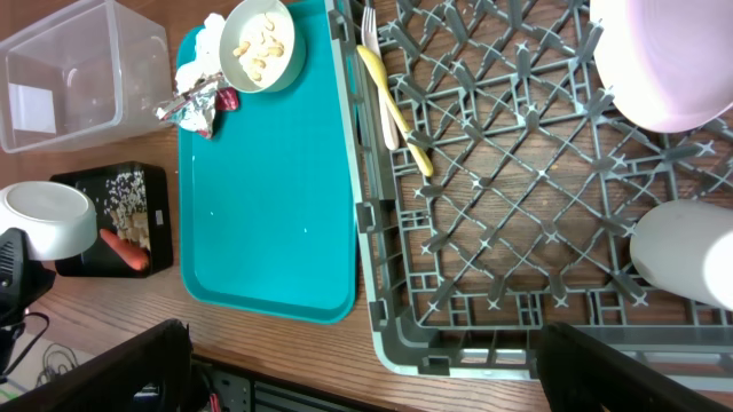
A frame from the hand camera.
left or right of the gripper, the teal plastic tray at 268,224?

Left, that's it.

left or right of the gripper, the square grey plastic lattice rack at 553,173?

Right, that's it.

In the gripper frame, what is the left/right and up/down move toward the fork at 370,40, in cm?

The in-plane displacement from the gripper axis to the fork at 370,40 amounts to 0.5 centimetres right and 6.6 centimetres up.

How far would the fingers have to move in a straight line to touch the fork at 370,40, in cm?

About 38.2 centimetres.

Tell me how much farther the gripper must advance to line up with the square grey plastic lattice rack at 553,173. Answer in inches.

Around 11.0 inches forward.

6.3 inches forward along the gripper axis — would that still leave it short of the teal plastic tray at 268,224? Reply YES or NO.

YES.

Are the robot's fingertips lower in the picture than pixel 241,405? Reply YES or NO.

NO.

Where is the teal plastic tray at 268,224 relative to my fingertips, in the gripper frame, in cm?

Using the gripper's own axes, the move from the fingertips to the teal plastic tray at 268,224 is 13.5 centimetres left, 17.2 centimetres down and 39.0 centimetres forward.

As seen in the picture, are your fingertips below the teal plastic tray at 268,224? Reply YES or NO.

YES.

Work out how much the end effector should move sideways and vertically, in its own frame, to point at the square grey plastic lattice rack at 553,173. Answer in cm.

Move the gripper 18.8 centimetres right and 5.4 centimetres down.

